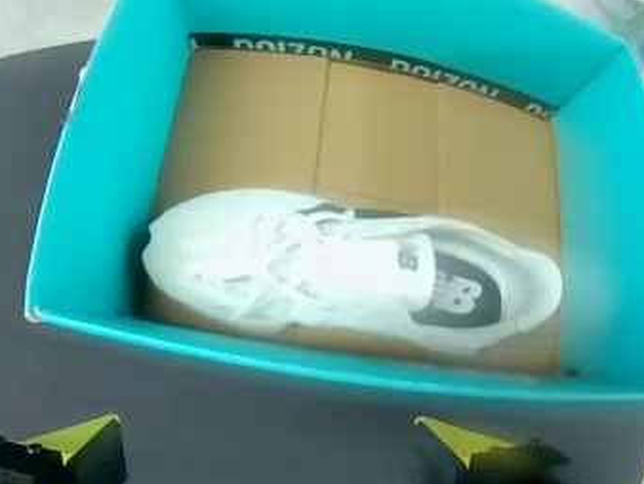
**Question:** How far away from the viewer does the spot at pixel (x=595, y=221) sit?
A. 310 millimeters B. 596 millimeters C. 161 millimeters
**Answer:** A

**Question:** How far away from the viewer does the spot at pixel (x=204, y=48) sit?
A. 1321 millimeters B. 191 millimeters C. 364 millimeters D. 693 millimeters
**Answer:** C

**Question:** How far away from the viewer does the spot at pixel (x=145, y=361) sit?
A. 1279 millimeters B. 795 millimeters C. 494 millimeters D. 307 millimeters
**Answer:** D

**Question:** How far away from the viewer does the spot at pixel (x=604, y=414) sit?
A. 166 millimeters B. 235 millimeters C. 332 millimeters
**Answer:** C

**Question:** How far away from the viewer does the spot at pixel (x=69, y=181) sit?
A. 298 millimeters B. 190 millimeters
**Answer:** B

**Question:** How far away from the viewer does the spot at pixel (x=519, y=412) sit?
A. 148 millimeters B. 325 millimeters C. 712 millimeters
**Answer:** B

